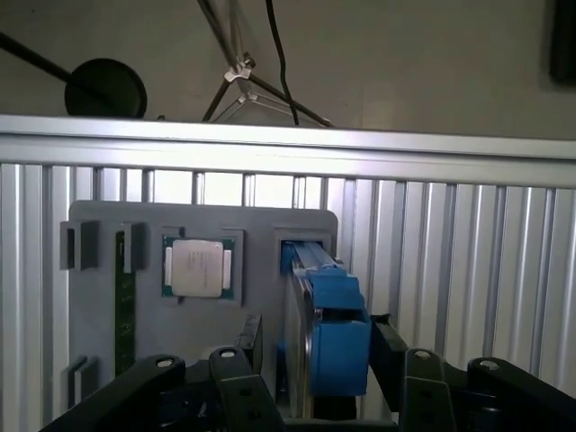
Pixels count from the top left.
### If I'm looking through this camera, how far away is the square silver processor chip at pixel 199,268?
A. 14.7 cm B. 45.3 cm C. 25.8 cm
C

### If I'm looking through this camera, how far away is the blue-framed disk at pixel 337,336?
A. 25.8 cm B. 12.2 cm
B

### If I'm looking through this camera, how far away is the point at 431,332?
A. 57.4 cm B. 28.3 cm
B

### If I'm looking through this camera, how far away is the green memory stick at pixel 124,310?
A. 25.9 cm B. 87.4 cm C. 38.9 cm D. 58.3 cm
A

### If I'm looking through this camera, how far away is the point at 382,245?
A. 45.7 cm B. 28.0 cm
B

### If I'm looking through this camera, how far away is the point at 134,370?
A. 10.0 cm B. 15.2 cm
A

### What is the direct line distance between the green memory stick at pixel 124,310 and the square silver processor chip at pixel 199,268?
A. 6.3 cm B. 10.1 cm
A

